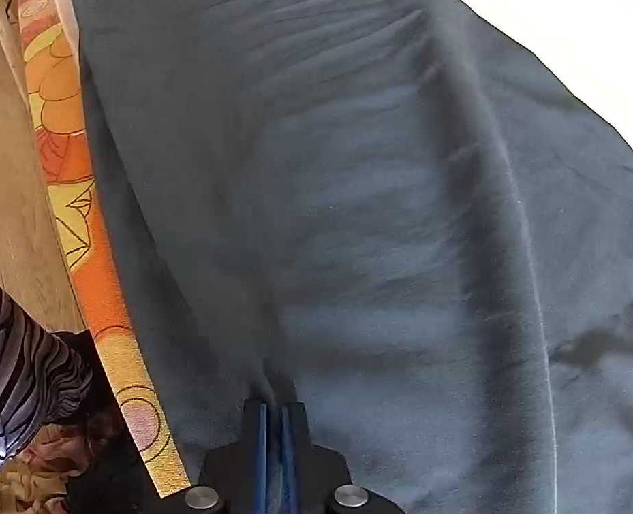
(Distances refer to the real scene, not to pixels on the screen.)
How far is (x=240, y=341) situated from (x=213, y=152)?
6.8 centimetres

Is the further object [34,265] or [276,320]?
[34,265]

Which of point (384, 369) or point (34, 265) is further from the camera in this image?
point (34, 265)

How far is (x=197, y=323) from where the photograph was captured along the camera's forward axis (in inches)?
5.08

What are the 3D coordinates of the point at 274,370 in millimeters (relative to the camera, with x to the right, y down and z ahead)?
(-13, 34, 123)

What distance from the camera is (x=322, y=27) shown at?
0.165 meters

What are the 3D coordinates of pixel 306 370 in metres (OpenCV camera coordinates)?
(-0.003, 0.034, 0.123)

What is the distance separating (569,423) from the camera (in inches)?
5.20

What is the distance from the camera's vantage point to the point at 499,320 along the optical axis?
13.6cm

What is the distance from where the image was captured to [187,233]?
137 millimetres

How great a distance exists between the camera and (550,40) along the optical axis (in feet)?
0.797

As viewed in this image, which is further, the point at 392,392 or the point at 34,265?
the point at 34,265

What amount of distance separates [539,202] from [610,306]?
0.059 m

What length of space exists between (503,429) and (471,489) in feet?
0.076

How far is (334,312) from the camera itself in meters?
0.130

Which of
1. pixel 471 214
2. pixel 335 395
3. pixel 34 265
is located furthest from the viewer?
pixel 34 265

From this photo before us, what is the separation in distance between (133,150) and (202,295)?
0.061 metres

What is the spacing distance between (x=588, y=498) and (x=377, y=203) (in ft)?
0.482

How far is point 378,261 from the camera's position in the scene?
0.139 meters

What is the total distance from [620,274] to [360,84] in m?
0.145

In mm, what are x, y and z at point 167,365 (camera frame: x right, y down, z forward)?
(-47, 34, 122)

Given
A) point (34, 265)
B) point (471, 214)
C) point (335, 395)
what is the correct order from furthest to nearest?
point (34, 265) > point (471, 214) > point (335, 395)

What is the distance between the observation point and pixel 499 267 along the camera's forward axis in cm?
14.1
